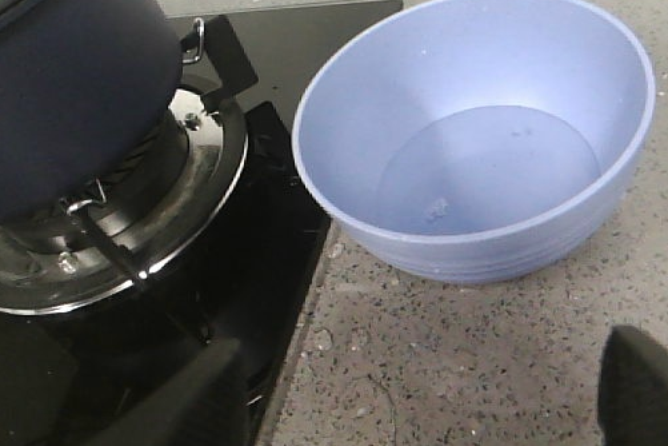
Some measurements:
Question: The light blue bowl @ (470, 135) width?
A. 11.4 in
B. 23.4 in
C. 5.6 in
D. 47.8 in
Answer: C.

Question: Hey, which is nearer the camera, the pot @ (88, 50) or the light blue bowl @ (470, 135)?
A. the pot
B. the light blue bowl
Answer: A.

